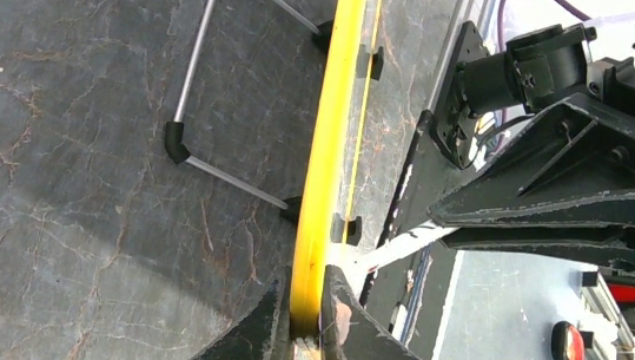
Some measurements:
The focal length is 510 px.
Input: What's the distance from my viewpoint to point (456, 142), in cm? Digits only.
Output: 57.3
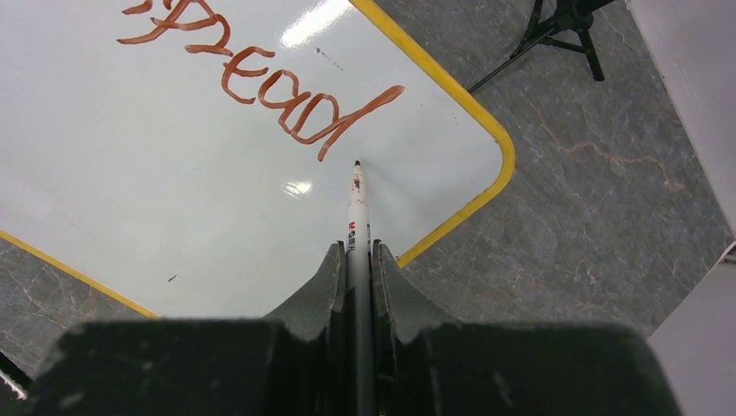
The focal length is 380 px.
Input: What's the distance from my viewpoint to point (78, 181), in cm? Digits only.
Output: 22.4
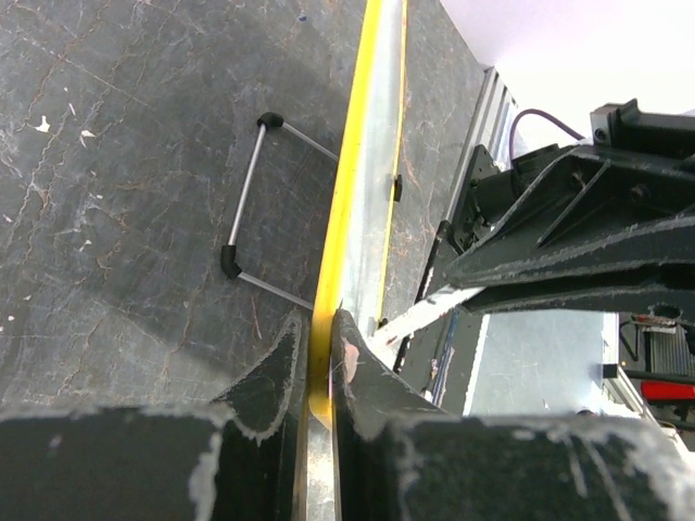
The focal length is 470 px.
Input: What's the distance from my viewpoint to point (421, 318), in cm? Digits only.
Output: 20.5
